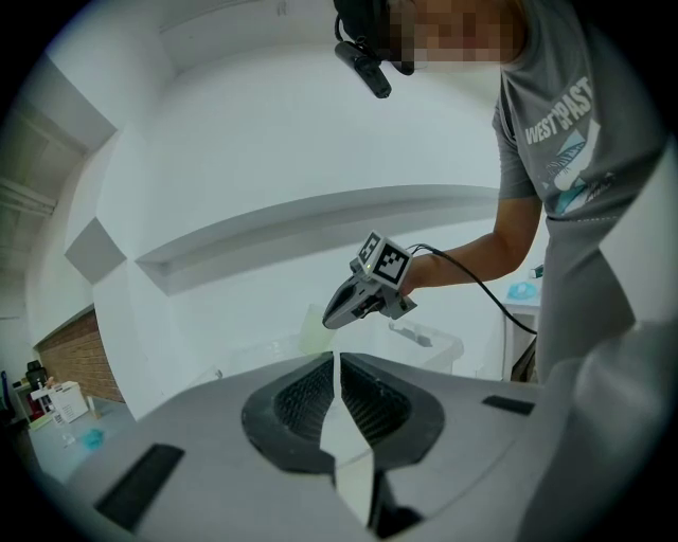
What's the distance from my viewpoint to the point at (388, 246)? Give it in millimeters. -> 236 mm
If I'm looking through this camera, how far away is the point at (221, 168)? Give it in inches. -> 16.6 in
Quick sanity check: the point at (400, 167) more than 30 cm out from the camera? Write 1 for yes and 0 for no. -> 1
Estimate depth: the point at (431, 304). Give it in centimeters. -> 66.0 cm
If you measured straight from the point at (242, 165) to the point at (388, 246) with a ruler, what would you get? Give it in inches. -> 21.6 in
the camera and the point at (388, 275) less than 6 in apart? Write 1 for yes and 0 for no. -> 0
